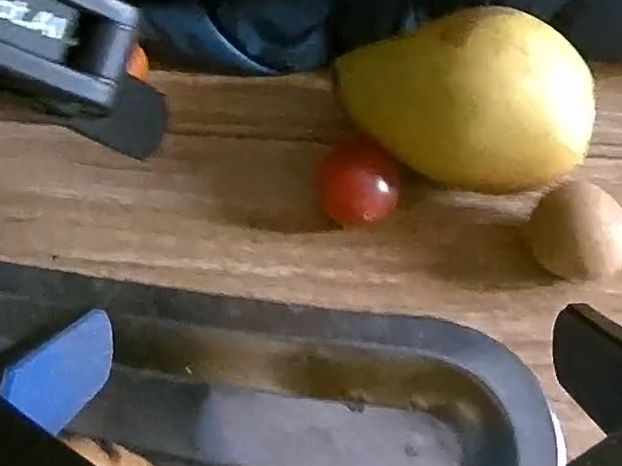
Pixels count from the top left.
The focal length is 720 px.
Wedging a spacer between the cherry tomato @ (358, 185) and the small brown kiwi-like fruit @ (580, 219), should it be placed just right or left of the cherry tomato @ (358, 185) in the image? Answer: Right.
If this photo were placed immediately to the right of another photo, would the yellow pear be closer to the join than to this photo's outer edge? Answer: No.
Taking error as where the robot ended minus where it should be, in image x increasing rightward: if it should be at the cherry tomato @ (358, 185) but ended at the yellow pear, is the error negative or positive? Answer: Positive.
If only a small saucer is free to put one down on, which would fit on it more easily, the cherry tomato @ (358, 185) or the yellow pear? Answer: The cherry tomato.
For a close-range photo scan at the same distance, which of the cherry tomato @ (358, 185) or the yellow pear would take more shots to cover completely? Answer: The yellow pear.
